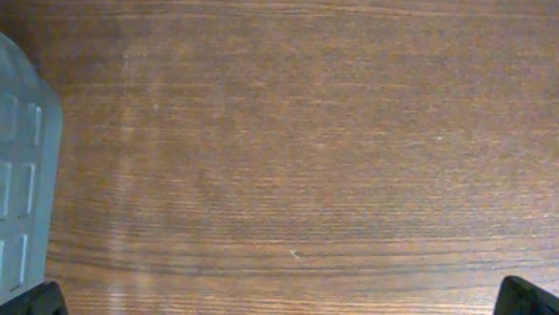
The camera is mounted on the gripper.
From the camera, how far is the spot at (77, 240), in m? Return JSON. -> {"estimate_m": 0.27}
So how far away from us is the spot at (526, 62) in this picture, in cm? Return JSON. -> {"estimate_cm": 27}
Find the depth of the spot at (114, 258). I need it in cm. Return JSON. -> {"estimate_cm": 27}
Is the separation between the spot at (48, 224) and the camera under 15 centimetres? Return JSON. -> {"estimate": false}
